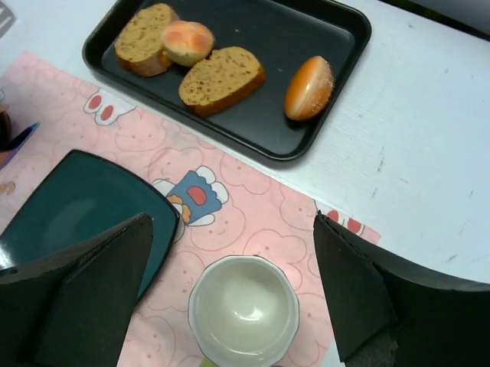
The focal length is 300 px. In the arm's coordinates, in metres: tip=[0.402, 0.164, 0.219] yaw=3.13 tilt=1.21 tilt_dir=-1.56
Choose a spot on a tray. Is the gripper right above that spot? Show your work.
Tray: at (285, 32)
Spot straight below the gripper: (250, 257)
Error right in the picture ≈ 0.046 m
Error up in the picture ≈ 0.304 m
Picture right, in the arm's axes = (cos(yaw), sin(yaw)) = (cos(3.13), sin(3.13)) = (-1.000, 0.012)
Picture up, in the arm's axes = (-sin(yaw), cos(yaw)) = (-0.012, -1.000)
Move = error right × picture right + error up × picture up = 0.046 × (-1.000, 0.012) + 0.304 × (-0.012, -1.000) = (-0.050, -0.303) m
New position = tip + move = (0.402, 0.164) + (-0.050, -0.303) = (0.352, -0.139) m
Length of the move = √((-0.050)² + (-0.303)²) = 0.307 m
Lined up (within 0.02 m)? 0.307 ≥ 0.02, so no
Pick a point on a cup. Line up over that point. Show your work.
Cup: at (243, 303)
Spot straight below the gripper: (250, 257)
Error right in the picture ≈ -0.003 m
Error up in the picture ≈ -0.045 m
Picture right, in the arm's axes = (cos(yaw), sin(yaw)) = (cos(3.13), sin(3.13)) = (-1.000, 0.012)
Picture up, in the arm's axes = (-sin(yaw), cos(yaw)) = (-0.012, -1.000)
Move = error right × picture right + error up × picture up = -0.003 × (-1.000, 0.012) + (-0.045) × (-0.012, -1.000) = (0.004, 0.045) m
New position = tip + move = (0.402, 0.164) + (0.004, 0.045) = (0.406, 0.209) m
Length of the move = √(0.004² + 0.045²) = 0.045 m
Already lined up (within 0.02 m)? 0.045 ≥ 0.02, so no
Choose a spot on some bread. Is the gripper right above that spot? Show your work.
Bread: at (225, 78)
Spot straight below the gripper: (250, 257)
Error right in the picture ≈ -0.032 m
Error up in the picture ≈ 0.218 m
Picture right, in the arm's axes = (cos(yaw), sin(yaw)) = (cos(3.13), sin(3.13)) = (-1.000, 0.012)
Picture up, in the arm's axes = (-sin(yaw), cos(yaw)) = (-0.012, -1.000)
Move = error right × picture right + error up × picture up = -0.032 × (-1.000, 0.012) + 0.218 × (-0.012, -1.000) = (0.029, -0.218) m
New position = tip + move = (0.402, 0.164) + (0.029, -0.218) = (0.431, -0.054) m
Length of the move = √(0.029² + (-0.218)²) = 0.220 m
Lined up (within 0.02 m)? 0.220 ≥ 0.02, so no
